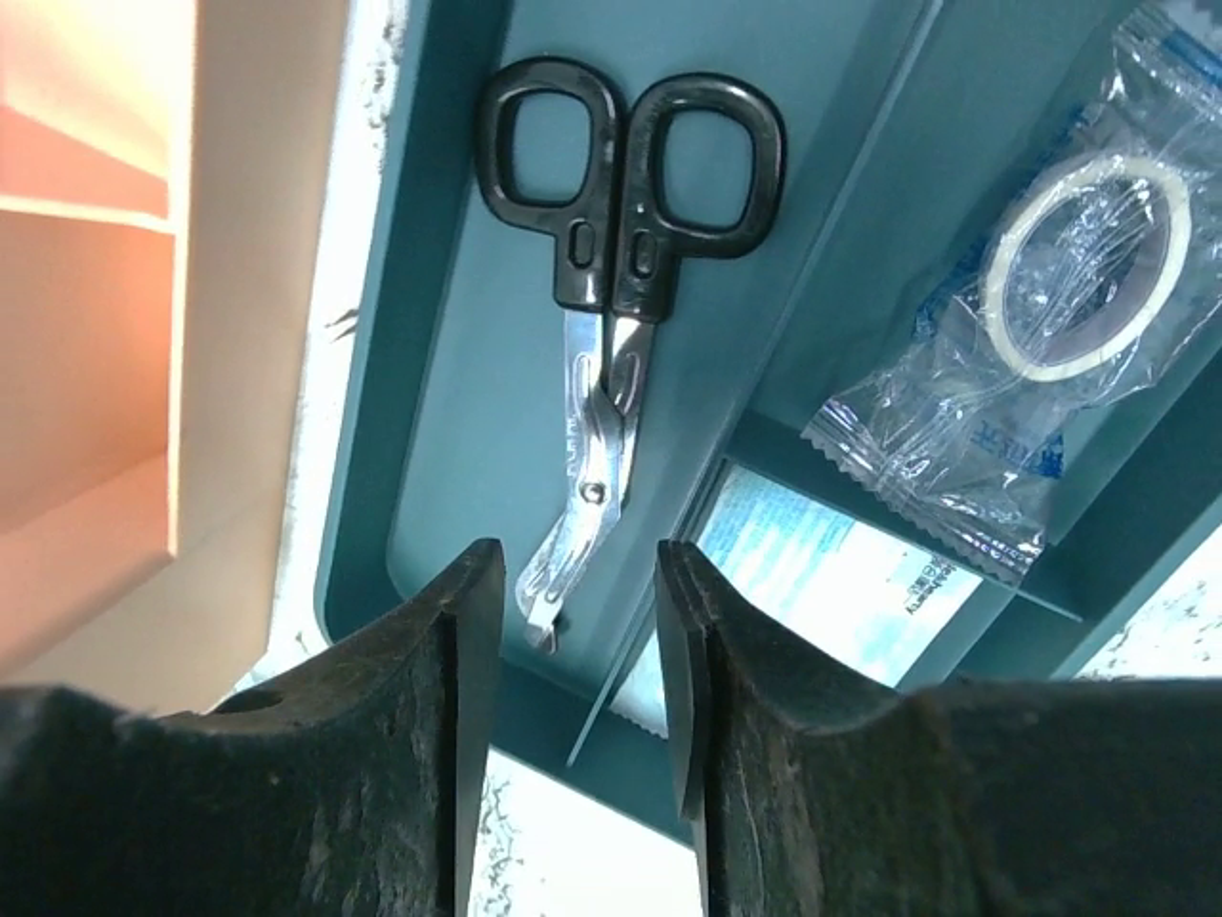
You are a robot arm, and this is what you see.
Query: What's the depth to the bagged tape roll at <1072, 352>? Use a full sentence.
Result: The bagged tape roll at <1072, 352> lies at roughly 12.8 cm from the camera.
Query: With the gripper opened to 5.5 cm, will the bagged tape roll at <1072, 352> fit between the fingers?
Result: yes
